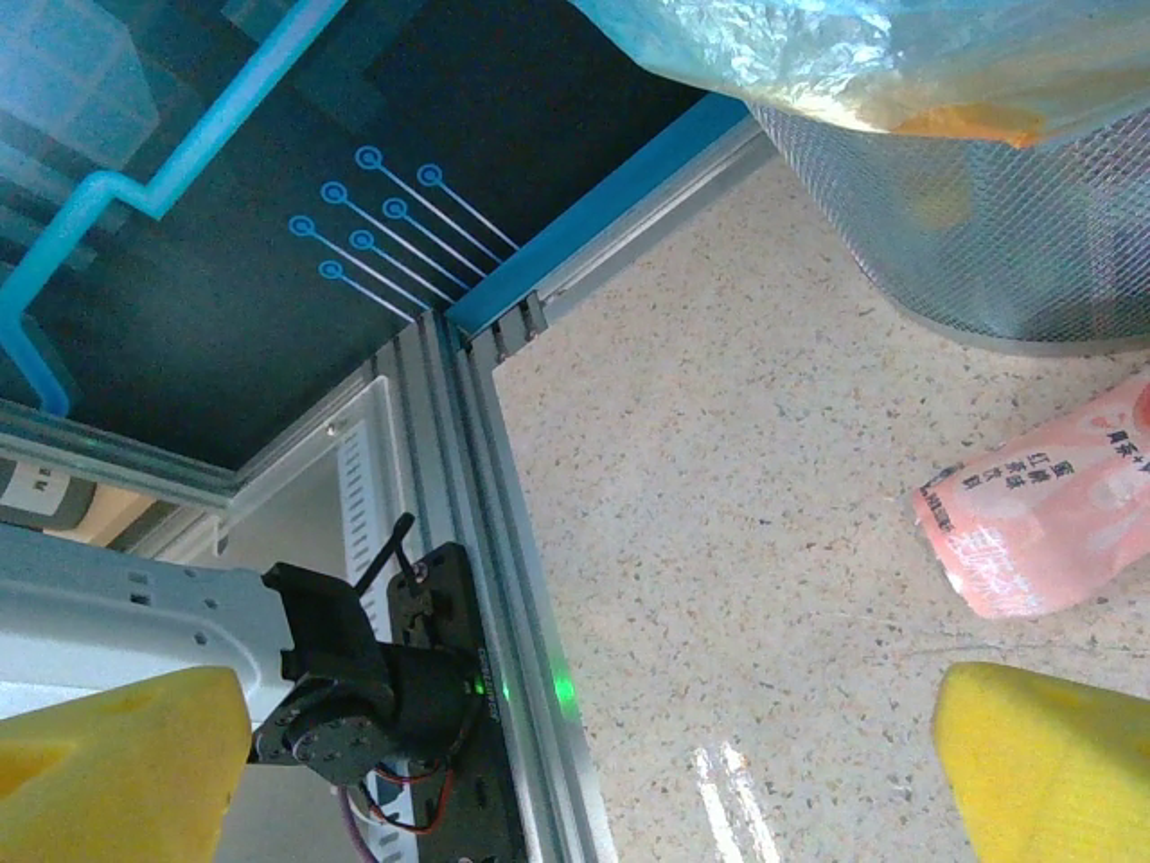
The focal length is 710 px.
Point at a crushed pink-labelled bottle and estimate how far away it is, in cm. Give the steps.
Location: (1039, 520)
Opposite edges: (1027, 434), (1102, 585)
Apparent size = sqrt((1102 - 1027)^2 + (585 - 434)^2) = 169 px
True size: about 5.5 cm
Distance = focal length * true size / apparent size = 710 * 5.5 / 169 = 23.1 cm
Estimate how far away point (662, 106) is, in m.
0.501
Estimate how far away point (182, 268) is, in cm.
50.5
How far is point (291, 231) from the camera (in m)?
0.503
